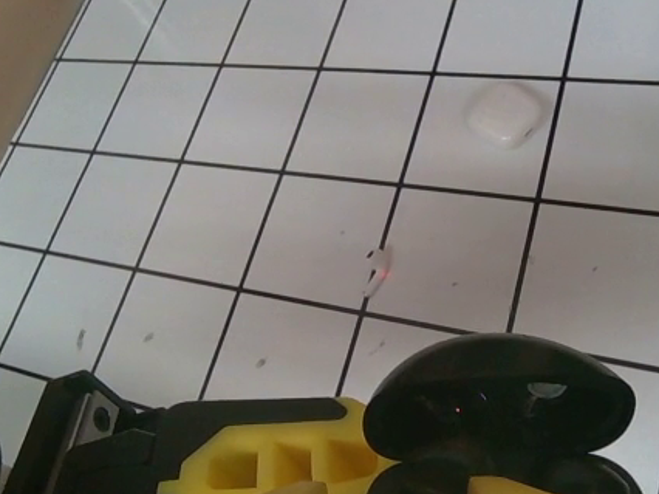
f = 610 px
Along the camera's viewing axis, the point at 568,308 is 36.6 centimetres out.
Given the point at 307,253 and the open case at pixel 497,400, the farther one from the lens is the point at 307,253.
The distance between the lens and the point at 320,401 is 13.0 centimetres.
